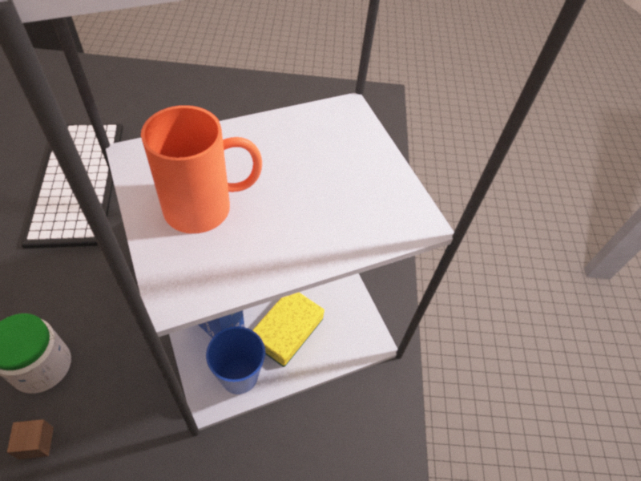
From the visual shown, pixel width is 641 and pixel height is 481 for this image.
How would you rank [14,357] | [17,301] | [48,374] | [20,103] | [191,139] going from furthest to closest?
[20,103]
[17,301]
[48,374]
[14,357]
[191,139]

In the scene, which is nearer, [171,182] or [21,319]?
[171,182]

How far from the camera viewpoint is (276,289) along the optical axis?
0.50 m

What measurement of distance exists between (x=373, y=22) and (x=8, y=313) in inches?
27.65

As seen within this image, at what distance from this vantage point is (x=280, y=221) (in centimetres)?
54.7

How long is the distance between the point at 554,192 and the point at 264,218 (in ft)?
6.85

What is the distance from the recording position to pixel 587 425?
1.70m

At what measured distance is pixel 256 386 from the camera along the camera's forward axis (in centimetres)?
75.9

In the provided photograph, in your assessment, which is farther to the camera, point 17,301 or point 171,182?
point 17,301

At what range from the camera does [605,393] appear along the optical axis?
176.6cm

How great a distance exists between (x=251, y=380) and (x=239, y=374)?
0.07 meters

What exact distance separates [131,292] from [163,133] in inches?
6.93

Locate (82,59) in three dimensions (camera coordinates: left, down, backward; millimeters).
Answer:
(555, -420, -1185)

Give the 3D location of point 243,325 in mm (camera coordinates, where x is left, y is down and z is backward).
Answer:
(119, 132, -790)

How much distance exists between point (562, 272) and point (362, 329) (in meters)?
1.52

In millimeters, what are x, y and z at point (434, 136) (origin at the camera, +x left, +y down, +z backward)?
(-552, -502, -2462)

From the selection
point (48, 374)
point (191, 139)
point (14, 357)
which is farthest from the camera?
point (48, 374)

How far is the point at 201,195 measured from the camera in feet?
1.59

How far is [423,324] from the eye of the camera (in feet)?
6.13

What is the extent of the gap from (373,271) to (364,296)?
0.06m

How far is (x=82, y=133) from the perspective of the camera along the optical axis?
3.361ft

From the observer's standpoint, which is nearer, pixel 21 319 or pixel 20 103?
pixel 21 319

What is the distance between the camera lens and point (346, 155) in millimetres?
611
